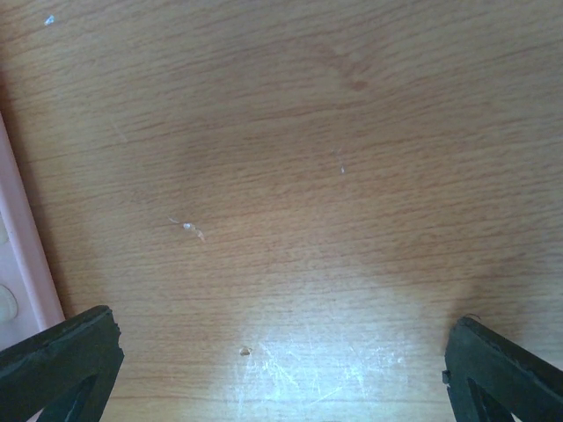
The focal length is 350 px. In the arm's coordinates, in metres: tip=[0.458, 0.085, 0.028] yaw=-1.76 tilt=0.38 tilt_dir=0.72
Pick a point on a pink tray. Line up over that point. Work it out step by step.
Pink tray: pixel (24, 270)
Where the gripper would land: (300, 306)
Error right in the picture: about -0.102 m
Error up in the picture: about 0.005 m
Picture right, in the arm's axes = (cos(yaw), sin(yaw)) = (cos(-1.76), sin(-1.76)) = (-0.188, -0.982)
Picture up, in the arm's axes = (-sin(yaw), cos(yaw)) = (0.982, -0.188)
Move = error right * picture right + error up * picture up = -0.102 * (-0.188, -0.982) + 0.005 * (0.982, -0.188) = (0.024, 0.099) m
Target = tip + move = (0.458, 0.085) + (0.024, 0.099) = (0.482, 0.184) m
Length of the move = sqrt(0.024^2 + 0.099^2) = 0.102 m
Lined up already (within 0.02 m)? 0.102 >= 0.02, so no
